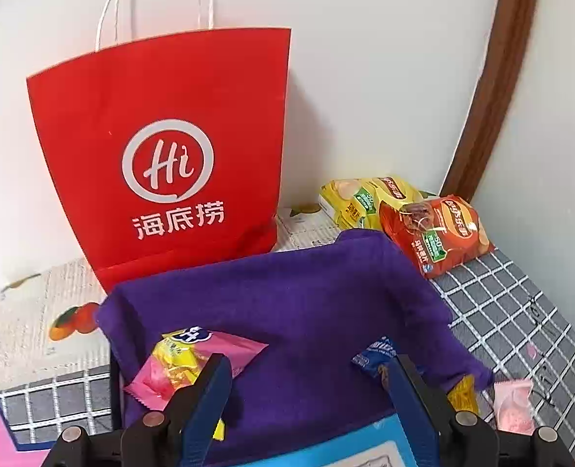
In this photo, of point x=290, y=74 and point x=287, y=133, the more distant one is point x=287, y=133.
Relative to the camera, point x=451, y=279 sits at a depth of 37cm.
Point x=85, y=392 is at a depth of 22cm.
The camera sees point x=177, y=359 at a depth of 20cm.
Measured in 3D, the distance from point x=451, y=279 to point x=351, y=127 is 28cm.
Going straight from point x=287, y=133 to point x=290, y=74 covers 9cm.
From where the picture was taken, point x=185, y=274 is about 31cm away.
